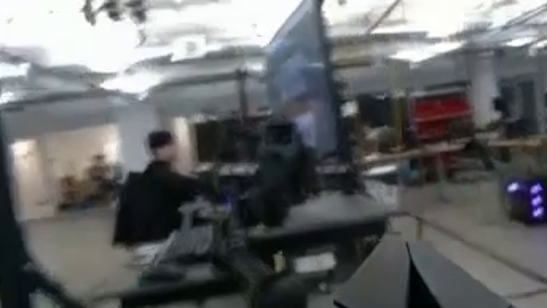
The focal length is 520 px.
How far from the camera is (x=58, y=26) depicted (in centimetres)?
465.1

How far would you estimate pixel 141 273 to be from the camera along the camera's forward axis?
1.332 metres

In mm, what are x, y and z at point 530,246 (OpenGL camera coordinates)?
(2216, -798, -4188)

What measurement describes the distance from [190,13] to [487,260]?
126.51 inches

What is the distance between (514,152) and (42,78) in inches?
178.92

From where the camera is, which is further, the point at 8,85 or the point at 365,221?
the point at 8,85

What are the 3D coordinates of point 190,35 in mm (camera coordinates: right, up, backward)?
(-709, 1048, -4858)

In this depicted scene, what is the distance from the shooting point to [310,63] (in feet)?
4.205

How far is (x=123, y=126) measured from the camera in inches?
196.20

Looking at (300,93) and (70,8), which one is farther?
(70,8)

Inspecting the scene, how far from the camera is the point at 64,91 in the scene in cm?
498.3

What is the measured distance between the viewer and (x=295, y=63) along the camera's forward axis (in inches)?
55.30

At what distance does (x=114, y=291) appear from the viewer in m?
1.284

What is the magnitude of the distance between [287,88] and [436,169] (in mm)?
4379

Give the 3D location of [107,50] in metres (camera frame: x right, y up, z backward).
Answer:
(-1.417, 0.903, -4.880)

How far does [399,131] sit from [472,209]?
1215 mm

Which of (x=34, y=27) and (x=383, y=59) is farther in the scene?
(x=383, y=59)

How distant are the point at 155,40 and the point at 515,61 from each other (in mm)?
3561

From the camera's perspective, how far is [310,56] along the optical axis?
127.6 centimetres

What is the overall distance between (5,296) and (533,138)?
16.986 feet

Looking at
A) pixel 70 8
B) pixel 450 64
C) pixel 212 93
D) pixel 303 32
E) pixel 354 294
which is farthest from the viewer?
pixel 450 64

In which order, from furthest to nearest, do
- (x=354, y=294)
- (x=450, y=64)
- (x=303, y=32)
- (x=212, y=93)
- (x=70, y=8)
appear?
(x=450, y=64), (x=212, y=93), (x=70, y=8), (x=303, y=32), (x=354, y=294)

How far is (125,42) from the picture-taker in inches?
189.29
